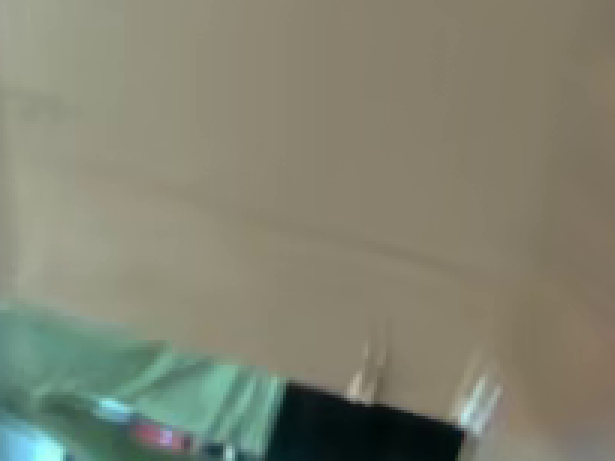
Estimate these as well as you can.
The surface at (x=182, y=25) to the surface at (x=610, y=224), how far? 38.2 centimeters
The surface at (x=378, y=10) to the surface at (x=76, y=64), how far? 26.8 centimeters
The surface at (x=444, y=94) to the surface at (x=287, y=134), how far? 13.9 centimeters
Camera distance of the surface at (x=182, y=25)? 84.3 centimeters
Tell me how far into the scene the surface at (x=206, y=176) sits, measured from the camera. 88.5 centimeters
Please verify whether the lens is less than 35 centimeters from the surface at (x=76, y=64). no
